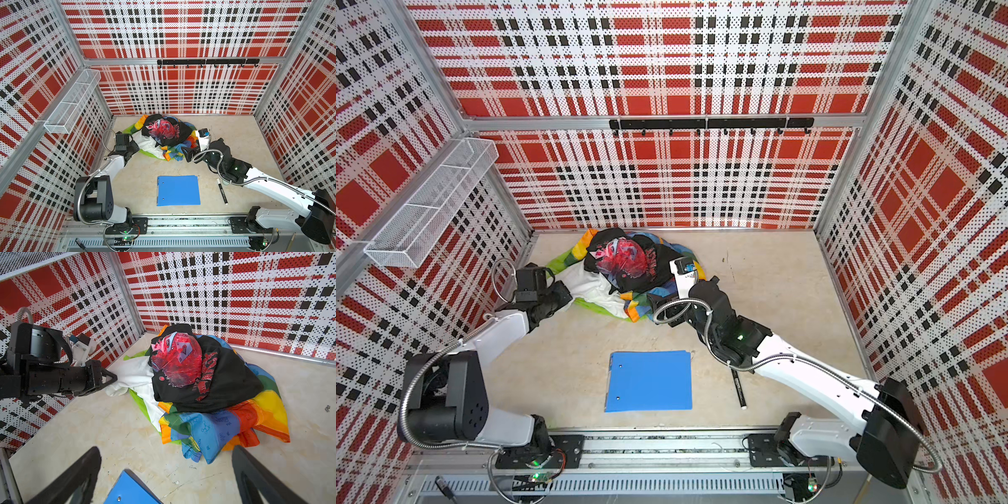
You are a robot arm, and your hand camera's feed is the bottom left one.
the rainbow cloth at pixel (236, 424) side relative to gripper (left/right) = right
the rainbow cloth at pixel (236, 424) depth along approach from fingertips (centimeters) = 13.2
